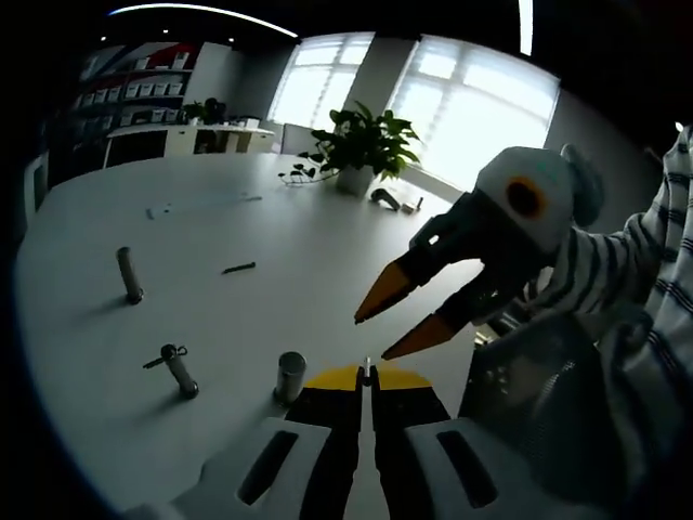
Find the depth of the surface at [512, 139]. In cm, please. 173.1 centimeters
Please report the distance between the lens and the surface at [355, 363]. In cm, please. 23.8 centimeters
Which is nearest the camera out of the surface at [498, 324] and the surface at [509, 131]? the surface at [498, 324]
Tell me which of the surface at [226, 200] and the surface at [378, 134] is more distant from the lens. the surface at [378, 134]
